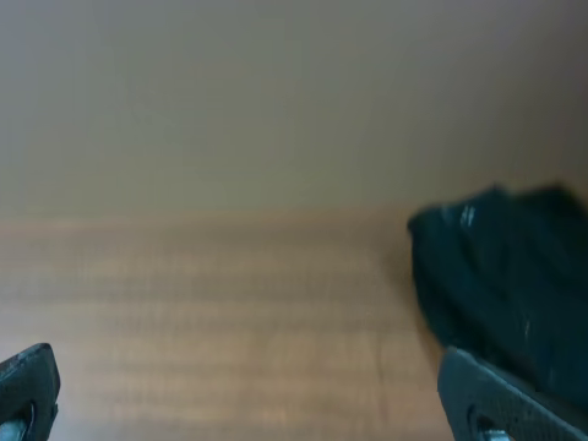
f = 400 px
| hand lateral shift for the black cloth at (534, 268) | right 233 millimeters |
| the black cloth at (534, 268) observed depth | 333 millimeters |
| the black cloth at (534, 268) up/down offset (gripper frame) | down 105 millimeters |
